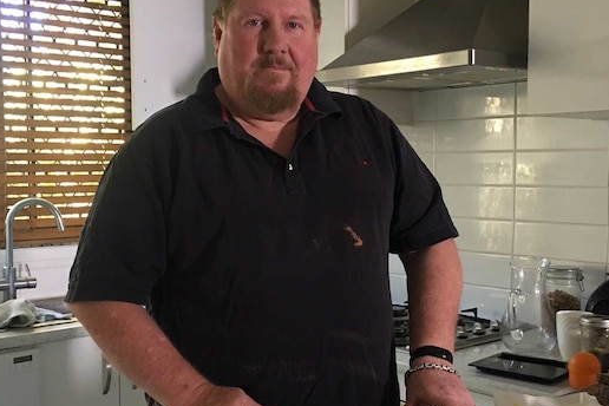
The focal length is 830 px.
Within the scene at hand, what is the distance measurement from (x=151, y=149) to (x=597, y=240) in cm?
144

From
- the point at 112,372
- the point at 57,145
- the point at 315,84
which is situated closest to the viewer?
the point at 315,84

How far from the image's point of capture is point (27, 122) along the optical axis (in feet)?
9.86

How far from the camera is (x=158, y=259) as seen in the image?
135cm

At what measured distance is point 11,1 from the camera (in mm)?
2956

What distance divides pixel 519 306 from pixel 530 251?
0.61 ft

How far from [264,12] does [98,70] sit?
6.10 ft

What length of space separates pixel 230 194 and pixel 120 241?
20cm

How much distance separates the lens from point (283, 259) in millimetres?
1381

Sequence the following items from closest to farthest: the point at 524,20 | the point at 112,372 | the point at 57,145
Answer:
the point at 524,20 → the point at 112,372 → the point at 57,145

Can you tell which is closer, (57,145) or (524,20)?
(524,20)

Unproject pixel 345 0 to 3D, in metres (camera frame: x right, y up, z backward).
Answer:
(0.12, 0.61, -2.52)

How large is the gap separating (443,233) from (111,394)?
1.46m

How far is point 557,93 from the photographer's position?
6.65ft

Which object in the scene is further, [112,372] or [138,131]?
[112,372]

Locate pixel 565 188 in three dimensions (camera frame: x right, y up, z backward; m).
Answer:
(0.75, 0.04, -2.38)

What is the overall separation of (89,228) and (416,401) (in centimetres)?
60

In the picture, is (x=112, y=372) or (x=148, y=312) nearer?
(x=148, y=312)

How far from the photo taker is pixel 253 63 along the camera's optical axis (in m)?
1.46

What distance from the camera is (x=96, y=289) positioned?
1277mm

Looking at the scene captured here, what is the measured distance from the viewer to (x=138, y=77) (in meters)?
2.84

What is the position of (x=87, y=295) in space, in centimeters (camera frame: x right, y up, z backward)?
(-33, -14, -128)

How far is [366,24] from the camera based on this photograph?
8.40 feet
